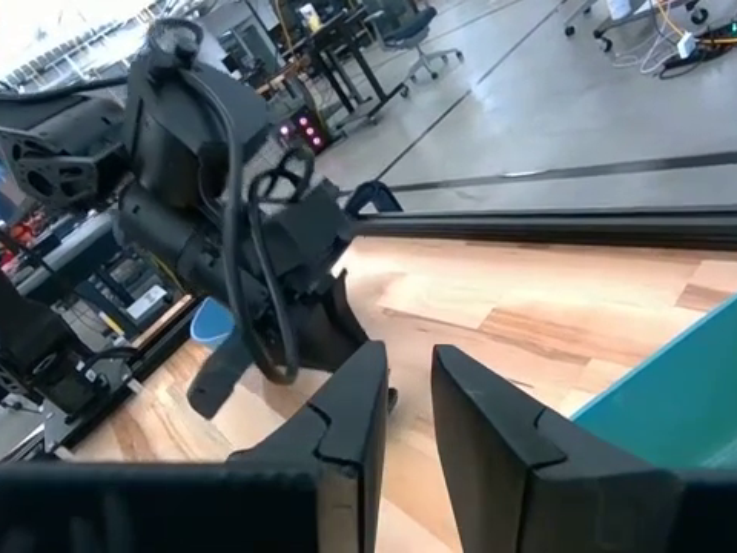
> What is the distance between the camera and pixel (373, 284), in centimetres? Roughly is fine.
About 50 centimetres.
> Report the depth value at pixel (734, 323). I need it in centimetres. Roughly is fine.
About 19 centimetres.
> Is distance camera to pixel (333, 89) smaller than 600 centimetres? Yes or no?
Yes.
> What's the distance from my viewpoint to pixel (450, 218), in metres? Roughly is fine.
About 0.48 metres.
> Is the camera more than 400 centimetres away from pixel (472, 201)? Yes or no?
No.
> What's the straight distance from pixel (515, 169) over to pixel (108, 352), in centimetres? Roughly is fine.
About 228 centimetres.
